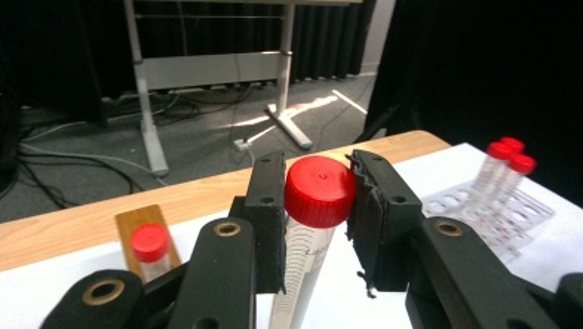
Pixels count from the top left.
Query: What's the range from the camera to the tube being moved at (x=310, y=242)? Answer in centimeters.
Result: About 9.3 centimeters from the camera.
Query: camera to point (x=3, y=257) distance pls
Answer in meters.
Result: 0.333 meters, roughly.
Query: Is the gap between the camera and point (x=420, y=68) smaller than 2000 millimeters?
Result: Yes.
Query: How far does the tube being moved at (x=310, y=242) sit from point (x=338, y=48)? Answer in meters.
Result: Best guess: 2.599 meters.
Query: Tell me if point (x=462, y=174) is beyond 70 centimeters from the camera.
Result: No.
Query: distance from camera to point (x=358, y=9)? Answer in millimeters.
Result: I'd estimate 2376 millimeters.
